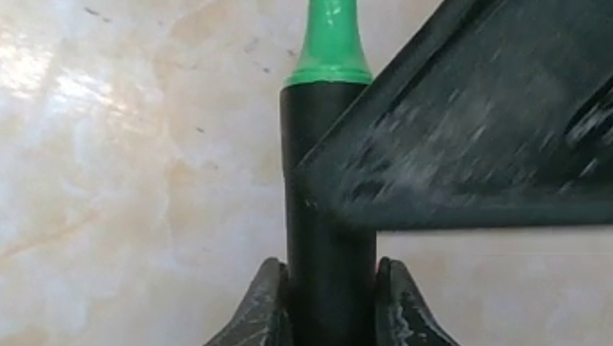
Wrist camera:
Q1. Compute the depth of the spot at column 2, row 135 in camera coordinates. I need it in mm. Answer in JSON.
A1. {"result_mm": 194}

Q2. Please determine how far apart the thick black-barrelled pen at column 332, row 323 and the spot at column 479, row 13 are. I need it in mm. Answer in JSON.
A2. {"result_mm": 51}

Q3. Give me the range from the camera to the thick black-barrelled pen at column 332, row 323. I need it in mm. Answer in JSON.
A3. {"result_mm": 118}

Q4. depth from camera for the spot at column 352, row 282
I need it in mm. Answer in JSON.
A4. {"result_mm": 119}

